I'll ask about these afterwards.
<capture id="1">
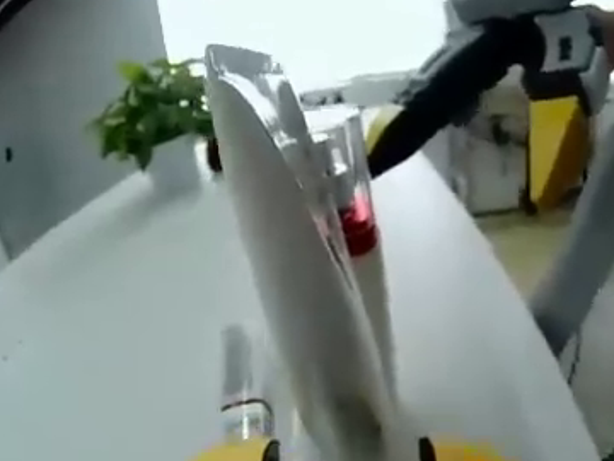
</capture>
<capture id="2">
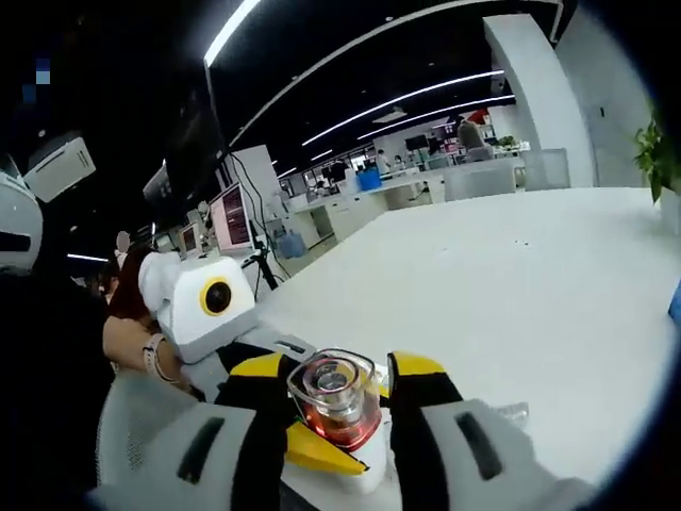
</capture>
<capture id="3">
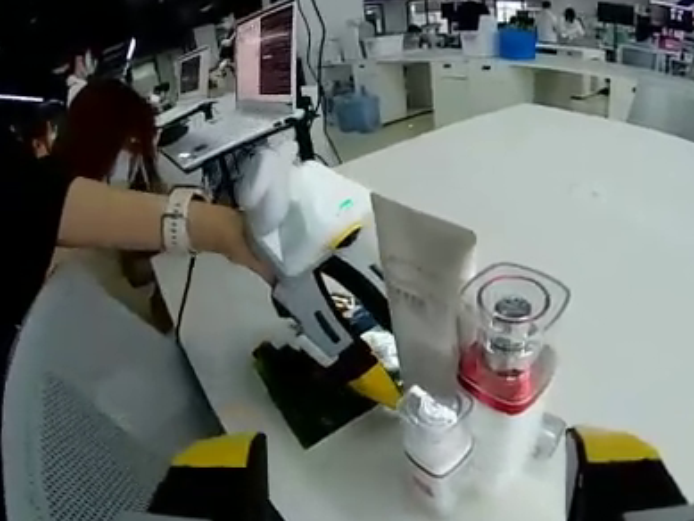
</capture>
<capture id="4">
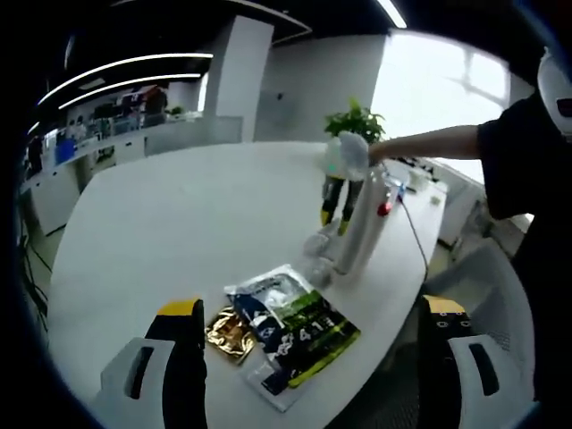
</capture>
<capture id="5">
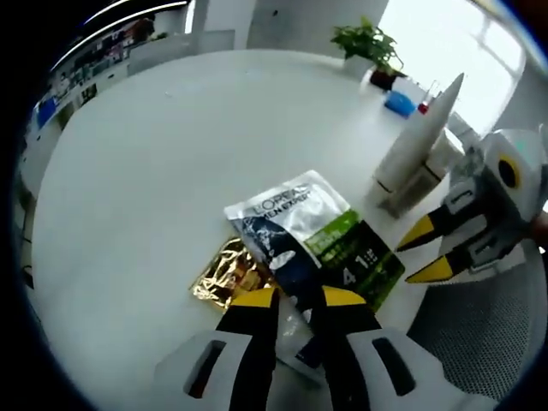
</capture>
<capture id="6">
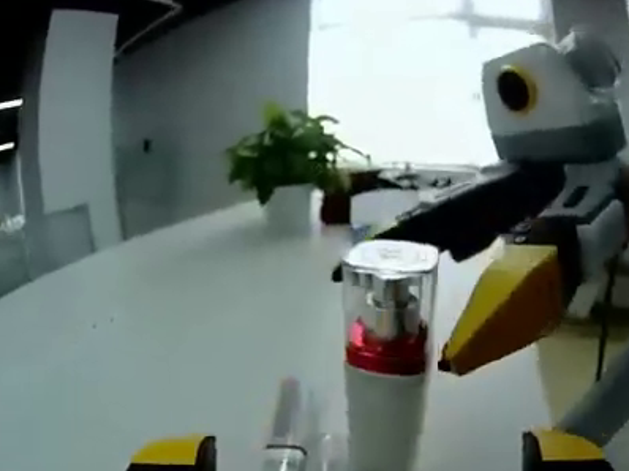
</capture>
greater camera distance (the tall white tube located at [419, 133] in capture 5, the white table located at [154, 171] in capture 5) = white table
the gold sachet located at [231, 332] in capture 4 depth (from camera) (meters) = 0.2
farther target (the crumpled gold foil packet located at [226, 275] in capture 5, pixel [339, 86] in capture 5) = pixel [339, 86] in capture 5
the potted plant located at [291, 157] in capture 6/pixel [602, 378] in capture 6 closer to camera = pixel [602, 378] in capture 6
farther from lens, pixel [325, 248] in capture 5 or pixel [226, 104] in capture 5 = pixel [226, 104] in capture 5
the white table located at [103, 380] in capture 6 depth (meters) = 0.3
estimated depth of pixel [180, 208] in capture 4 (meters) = 0.4
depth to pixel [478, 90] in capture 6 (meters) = 1.9
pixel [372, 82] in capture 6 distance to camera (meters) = 2.1
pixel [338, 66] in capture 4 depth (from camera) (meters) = 2.0
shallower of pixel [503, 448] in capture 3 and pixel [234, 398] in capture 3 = pixel [503, 448] in capture 3
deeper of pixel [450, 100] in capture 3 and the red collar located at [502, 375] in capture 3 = pixel [450, 100] in capture 3
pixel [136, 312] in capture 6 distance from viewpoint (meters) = 0.5
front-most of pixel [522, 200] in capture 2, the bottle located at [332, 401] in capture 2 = bottle located at [332, 401] in capture 2
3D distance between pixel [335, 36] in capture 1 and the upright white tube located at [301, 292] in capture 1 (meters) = 2.2
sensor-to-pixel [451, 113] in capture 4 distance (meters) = 1.4
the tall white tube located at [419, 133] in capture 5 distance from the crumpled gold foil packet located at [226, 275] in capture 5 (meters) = 0.2
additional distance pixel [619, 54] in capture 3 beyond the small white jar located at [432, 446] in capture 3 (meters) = 2.2
